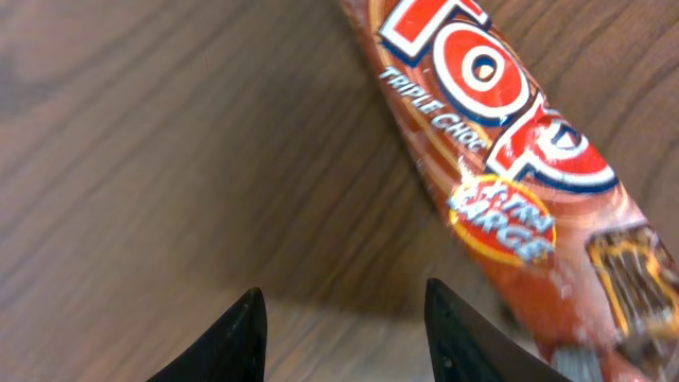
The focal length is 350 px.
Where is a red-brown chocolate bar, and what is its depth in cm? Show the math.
Position in the image: (541, 211)
Edge pixels: (443, 217), (568, 124)
Size in pixels = sqrt((568 - 443)**2 + (217 - 124)**2) = 156 px
Physical size ~ 4.4 cm
Distance from the camera = focal length * physical size / size in pixels = 350 * 4.4 / 156 = 9.9 cm
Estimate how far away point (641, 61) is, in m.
0.12
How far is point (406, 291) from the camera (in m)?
0.13
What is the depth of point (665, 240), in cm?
11.5
